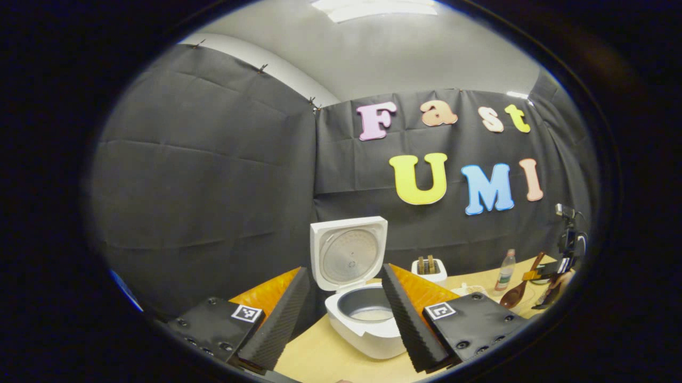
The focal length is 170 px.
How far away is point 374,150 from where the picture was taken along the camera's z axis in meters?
1.065

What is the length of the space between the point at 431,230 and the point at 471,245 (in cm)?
28.4

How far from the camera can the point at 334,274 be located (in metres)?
0.456

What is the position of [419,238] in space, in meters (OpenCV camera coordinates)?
(0.439, 0.296, 0.877)

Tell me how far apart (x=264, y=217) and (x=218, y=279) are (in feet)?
1.422

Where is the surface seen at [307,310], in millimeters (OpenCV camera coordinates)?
(-237, 893, 862)

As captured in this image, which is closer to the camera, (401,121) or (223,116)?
(223,116)

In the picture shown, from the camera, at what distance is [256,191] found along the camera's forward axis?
777 mm

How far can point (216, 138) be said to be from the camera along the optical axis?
560mm

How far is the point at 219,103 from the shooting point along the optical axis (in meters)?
0.542

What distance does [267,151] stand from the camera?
860mm

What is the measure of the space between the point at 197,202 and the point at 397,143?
1124 mm

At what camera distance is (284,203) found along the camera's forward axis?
94.2cm

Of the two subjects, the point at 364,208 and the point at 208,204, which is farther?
the point at 364,208

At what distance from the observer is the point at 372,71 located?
1.993 m

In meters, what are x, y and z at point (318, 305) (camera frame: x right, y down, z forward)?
(-0.175, 0.914, 0.969)

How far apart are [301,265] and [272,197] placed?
1.692ft

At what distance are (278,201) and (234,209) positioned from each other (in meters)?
0.291

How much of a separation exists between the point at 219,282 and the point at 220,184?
1.580 feet

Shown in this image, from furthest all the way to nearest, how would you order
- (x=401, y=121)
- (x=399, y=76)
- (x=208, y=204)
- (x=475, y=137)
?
(x=399, y=76)
(x=401, y=121)
(x=475, y=137)
(x=208, y=204)

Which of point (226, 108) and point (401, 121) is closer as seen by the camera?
point (226, 108)

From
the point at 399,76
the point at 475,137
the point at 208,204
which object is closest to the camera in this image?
the point at 208,204

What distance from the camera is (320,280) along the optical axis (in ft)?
1.392
